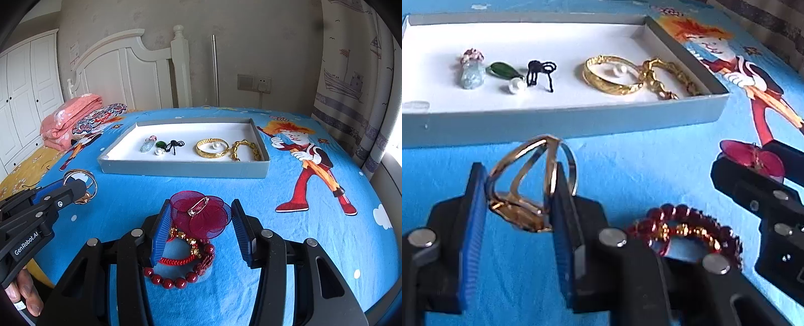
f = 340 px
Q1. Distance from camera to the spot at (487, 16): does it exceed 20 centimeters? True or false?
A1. true

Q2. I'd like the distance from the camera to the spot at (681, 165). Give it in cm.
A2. 27.2

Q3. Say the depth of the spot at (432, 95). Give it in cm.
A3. 25.6

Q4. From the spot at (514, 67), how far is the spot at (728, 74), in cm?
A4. 27.2

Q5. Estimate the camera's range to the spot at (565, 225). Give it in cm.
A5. 9.0

